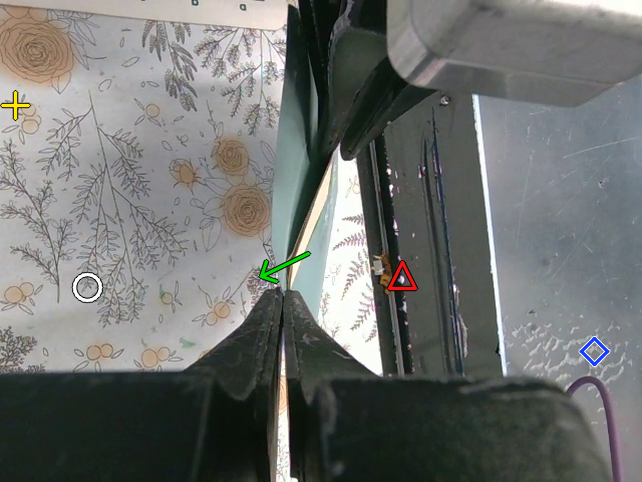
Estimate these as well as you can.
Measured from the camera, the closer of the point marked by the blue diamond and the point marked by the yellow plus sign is the point marked by the yellow plus sign.
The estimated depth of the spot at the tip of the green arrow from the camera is 33.6 cm.
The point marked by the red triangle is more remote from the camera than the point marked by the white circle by 13.7 cm.
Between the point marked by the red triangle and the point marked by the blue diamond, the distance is 32.8 cm.
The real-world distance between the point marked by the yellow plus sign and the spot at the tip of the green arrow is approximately 19.9 cm.
